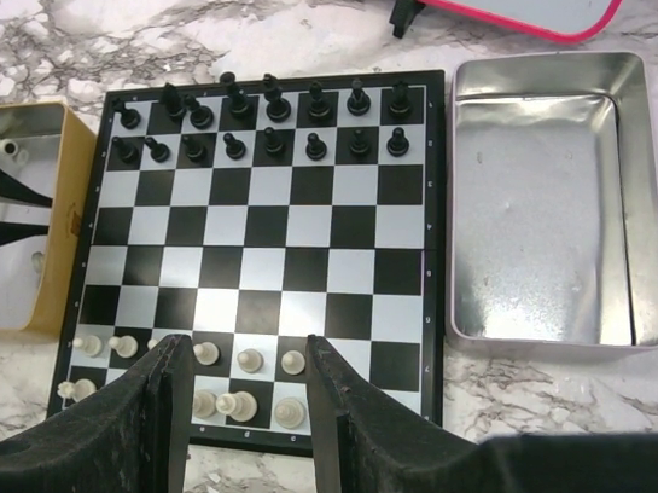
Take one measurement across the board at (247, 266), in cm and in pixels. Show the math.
Actual size ≈ 27.9 cm
Edges: (244, 449), (251, 83)
Apparent size = sqrt((251 - 244)^2 + (449 - 83)^2) = 366 px
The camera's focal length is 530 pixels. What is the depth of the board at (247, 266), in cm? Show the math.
Distance from the camera = focal length * actual size / apparent size = 530 * 27.9 / 366 = 40.4 cm
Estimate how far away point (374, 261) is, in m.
0.36
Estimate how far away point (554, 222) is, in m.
0.35
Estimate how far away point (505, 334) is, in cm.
34.0
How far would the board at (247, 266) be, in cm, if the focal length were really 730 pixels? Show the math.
Distance from the camera = focal length * actual size / apparent size = 730 * 27.9 / 366 = 55.6 cm
